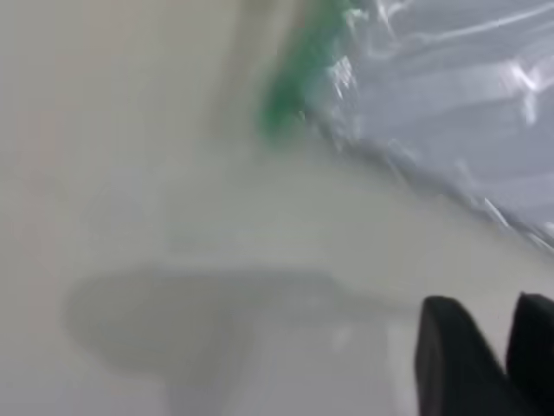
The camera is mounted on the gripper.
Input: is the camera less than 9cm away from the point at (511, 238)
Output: no
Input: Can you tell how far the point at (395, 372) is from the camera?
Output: about 9cm
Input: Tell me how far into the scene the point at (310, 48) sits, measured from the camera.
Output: about 22cm
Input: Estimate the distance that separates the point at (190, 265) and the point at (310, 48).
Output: about 10cm
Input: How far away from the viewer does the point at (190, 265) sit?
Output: about 20cm
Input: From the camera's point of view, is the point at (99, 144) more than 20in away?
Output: no
